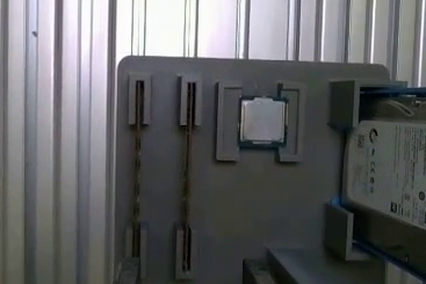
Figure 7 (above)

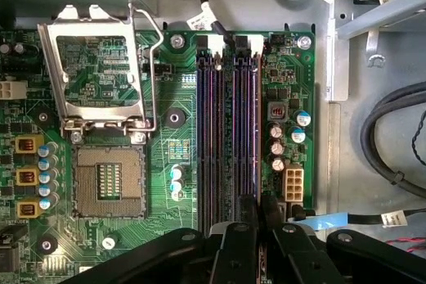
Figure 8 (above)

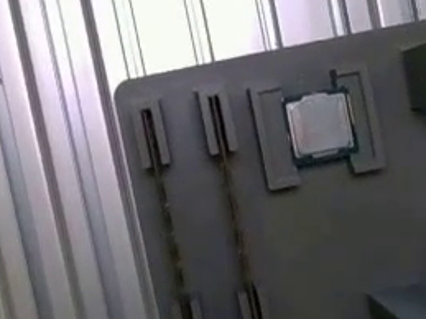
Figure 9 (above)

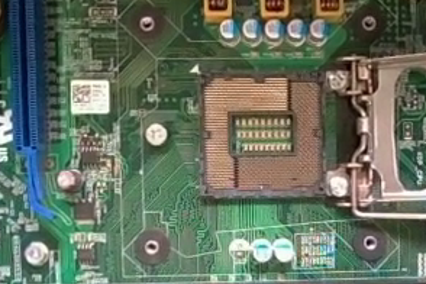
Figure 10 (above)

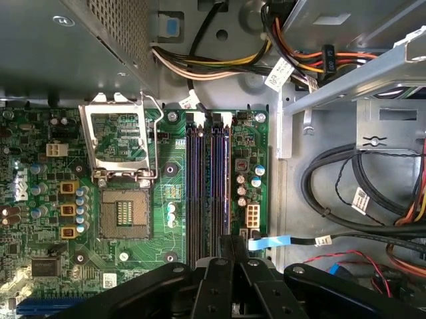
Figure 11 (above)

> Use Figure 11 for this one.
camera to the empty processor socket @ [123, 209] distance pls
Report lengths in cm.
approx. 21.7 centimetres
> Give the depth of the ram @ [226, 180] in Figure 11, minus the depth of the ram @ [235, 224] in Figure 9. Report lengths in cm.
-15.6 centimetres
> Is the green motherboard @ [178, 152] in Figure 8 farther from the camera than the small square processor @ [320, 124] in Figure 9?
nope
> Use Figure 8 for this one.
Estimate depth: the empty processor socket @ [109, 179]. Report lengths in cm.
approx. 18.5 centimetres
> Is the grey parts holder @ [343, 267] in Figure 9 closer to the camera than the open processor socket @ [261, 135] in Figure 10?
nope
